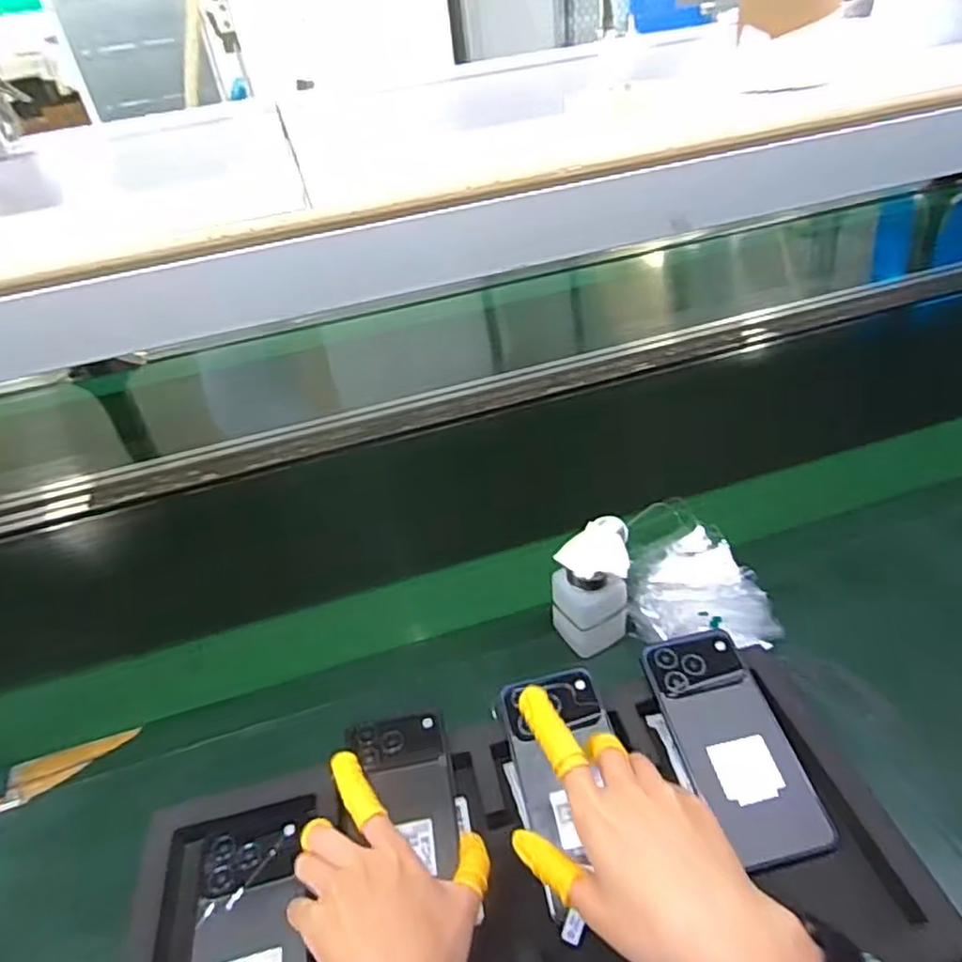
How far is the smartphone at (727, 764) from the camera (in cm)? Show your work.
Edges: (673, 639), (789, 862)
Actual size across the view ≈ 18.2 cm
Apparent size = √((789 − 673)² + (862 − 639)²) = 251 px
Focal length ≈ 650 px
Depth = focal length × actual size ÷ apparent size = 650 × 18.2 ÷ 251 = 47.1 cm
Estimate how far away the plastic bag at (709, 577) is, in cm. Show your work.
Edges: (632, 622), (780, 622)
Actual size across the view ≈ 14.4 cm
Apparent size = 780 − 632 = 148 px
Depth = focal length × actual size ÷ apparent size = 650 × 14.4 ÷ 148 = 63.2 cm
